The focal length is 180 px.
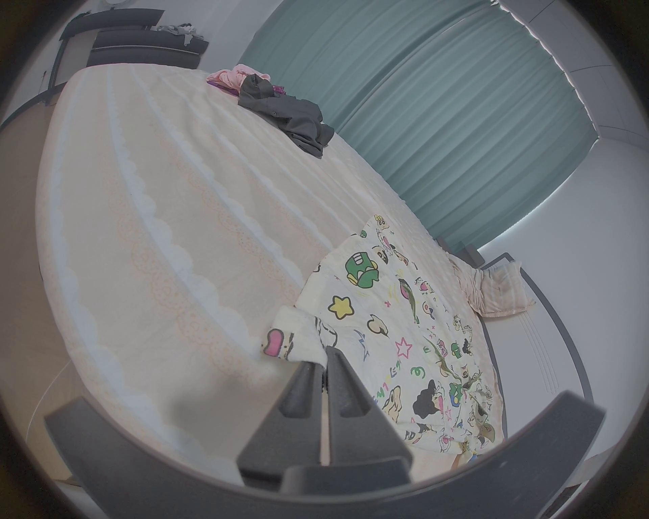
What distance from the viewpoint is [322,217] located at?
258mm

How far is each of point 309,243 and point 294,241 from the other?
0.022m

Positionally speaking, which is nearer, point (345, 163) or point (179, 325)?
point (179, 325)

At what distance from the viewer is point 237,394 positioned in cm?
8.0

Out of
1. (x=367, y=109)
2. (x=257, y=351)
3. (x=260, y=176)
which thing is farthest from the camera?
(x=367, y=109)

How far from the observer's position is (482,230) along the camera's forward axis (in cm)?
128.5

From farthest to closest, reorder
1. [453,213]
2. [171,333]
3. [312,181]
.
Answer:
[453,213], [312,181], [171,333]

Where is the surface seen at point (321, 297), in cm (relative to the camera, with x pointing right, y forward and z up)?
(-0.2, 15.3, -3.3)

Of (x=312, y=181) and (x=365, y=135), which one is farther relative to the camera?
(x=365, y=135)

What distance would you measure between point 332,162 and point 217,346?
54.7 cm

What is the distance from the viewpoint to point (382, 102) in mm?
1084

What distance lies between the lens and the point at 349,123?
1.263 meters

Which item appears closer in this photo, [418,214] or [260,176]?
[260,176]

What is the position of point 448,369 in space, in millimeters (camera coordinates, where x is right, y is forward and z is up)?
(224, 238, -197)

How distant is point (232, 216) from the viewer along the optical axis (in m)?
0.151

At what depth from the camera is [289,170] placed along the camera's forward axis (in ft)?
0.934

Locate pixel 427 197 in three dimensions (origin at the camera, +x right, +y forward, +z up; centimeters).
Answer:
(91.4, 134.9, 55.0)

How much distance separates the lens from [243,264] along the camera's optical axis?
0.133m

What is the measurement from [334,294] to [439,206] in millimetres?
1647

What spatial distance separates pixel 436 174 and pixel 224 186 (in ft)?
5.350

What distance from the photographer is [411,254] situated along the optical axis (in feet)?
1.519

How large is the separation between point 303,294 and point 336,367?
0.086m

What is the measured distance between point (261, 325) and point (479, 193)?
184.2 cm
